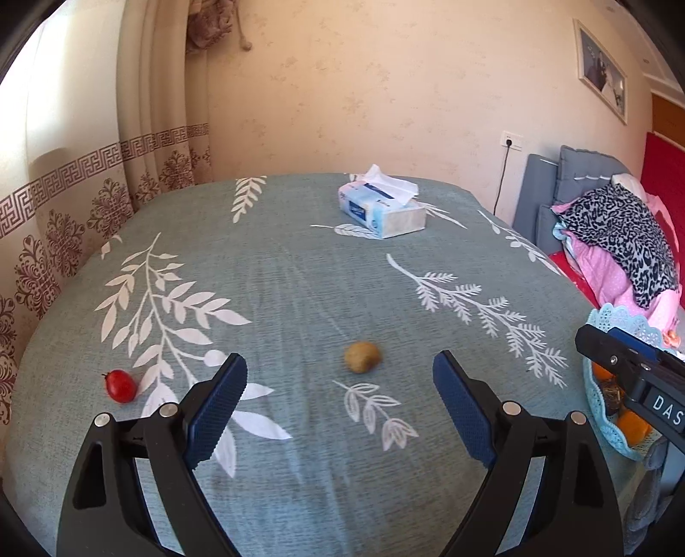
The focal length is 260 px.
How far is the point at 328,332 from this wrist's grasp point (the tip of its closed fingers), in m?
0.11

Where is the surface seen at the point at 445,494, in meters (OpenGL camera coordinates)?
(0.070, -0.139, -0.122)

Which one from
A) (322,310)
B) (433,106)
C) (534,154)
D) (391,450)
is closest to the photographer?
(391,450)

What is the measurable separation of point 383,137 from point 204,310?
1.09m

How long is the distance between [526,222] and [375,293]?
5.008ft

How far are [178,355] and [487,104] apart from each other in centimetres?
154.2

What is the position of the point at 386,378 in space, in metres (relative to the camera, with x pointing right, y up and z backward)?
(0.038, -0.077, -0.203)

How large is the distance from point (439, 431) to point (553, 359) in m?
0.17

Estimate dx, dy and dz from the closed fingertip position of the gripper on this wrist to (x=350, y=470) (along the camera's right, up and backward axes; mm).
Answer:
(8, -89, -11)

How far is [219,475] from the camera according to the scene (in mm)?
128

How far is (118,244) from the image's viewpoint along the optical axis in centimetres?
33.3

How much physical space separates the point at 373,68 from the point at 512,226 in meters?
1.25

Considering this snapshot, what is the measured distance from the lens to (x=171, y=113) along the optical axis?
20.62 inches

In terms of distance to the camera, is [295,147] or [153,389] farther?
[295,147]

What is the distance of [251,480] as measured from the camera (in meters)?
0.13

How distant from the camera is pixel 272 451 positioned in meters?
0.15

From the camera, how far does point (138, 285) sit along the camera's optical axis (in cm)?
26.2

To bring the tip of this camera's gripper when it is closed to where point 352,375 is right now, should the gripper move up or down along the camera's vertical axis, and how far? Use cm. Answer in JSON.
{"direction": "down", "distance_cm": 4.0}

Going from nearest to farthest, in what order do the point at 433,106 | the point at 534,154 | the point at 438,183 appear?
the point at 438,183 < the point at 433,106 < the point at 534,154

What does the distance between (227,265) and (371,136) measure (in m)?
0.99

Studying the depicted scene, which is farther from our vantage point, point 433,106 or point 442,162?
point 442,162

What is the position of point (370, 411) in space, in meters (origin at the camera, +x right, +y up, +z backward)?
(0.023, -0.096, -0.179)

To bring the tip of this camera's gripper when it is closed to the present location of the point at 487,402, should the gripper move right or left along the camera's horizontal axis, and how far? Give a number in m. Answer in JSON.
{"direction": "right", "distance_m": 0.049}

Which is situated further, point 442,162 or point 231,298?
point 442,162

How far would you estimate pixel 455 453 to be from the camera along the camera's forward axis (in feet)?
0.48

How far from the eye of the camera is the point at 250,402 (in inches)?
7.01

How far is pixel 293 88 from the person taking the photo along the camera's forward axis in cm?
85.5
